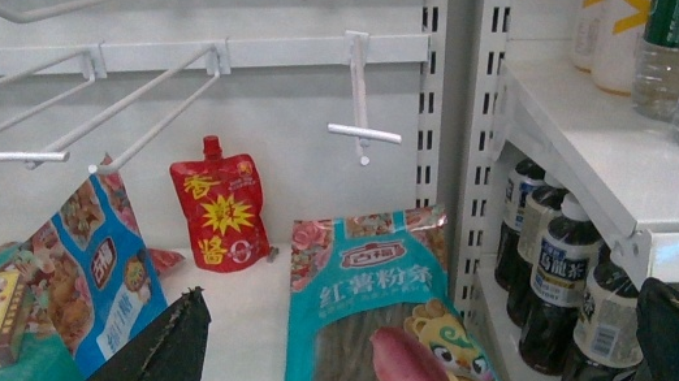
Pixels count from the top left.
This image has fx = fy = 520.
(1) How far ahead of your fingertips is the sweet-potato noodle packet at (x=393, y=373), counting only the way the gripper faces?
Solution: About 23.1 cm, forward only.
